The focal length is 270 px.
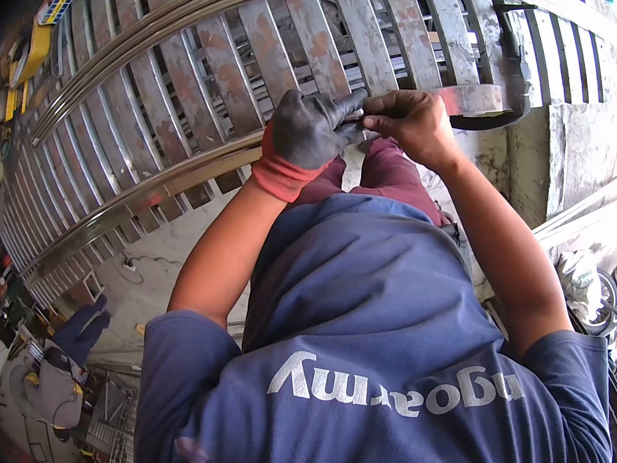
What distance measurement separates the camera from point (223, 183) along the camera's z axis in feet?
1.520

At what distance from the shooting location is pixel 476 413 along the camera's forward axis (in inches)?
5.72

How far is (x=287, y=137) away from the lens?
0.304 meters

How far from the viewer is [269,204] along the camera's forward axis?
341 mm

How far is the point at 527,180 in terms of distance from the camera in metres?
1.049

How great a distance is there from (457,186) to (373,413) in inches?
11.14

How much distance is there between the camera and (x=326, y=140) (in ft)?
1.008

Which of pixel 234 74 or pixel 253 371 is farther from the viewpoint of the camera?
pixel 234 74

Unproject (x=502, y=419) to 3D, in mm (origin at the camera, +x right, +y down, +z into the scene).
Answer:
(147, 151, 127)

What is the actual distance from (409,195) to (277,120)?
1.263ft

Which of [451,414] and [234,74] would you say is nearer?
[451,414]

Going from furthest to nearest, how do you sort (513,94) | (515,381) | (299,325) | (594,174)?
(594,174), (513,94), (299,325), (515,381)

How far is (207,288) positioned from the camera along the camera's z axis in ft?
1.082

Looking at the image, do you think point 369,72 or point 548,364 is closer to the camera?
point 548,364

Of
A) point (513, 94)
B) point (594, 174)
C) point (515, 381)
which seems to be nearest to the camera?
point (515, 381)

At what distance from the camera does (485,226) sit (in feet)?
0.936

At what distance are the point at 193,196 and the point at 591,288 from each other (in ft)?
6.945

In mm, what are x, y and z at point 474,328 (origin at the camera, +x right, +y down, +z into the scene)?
(181, 108, 237)

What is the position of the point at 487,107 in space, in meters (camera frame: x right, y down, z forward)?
(0.289, -0.219, 0.335)

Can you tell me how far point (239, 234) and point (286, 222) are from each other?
0.568 ft

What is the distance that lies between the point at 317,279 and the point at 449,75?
1.321 feet

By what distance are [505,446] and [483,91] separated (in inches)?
19.01

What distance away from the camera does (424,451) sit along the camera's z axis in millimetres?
131
